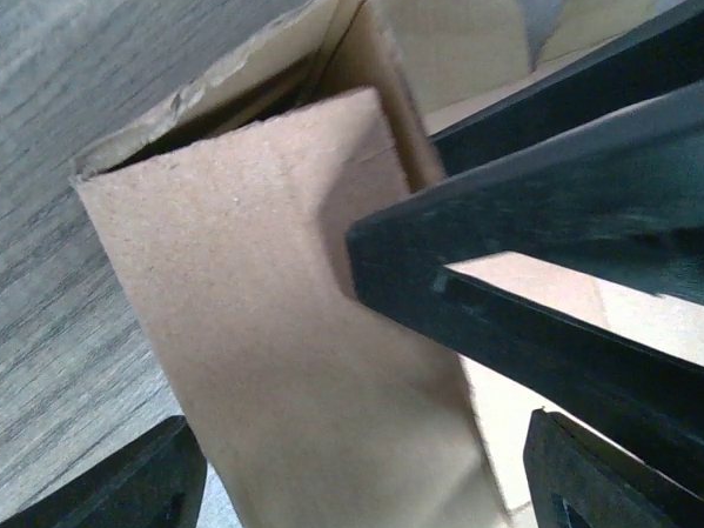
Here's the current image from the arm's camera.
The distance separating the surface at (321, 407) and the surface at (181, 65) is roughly 12.8 cm.
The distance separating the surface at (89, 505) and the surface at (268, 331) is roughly 3.3 cm.
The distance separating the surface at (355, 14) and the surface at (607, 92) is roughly 4.8 cm.
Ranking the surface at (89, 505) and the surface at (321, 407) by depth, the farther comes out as the surface at (321, 407).
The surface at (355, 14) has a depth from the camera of 8.1 cm.
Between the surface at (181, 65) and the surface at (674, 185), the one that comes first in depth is the surface at (674, 185).
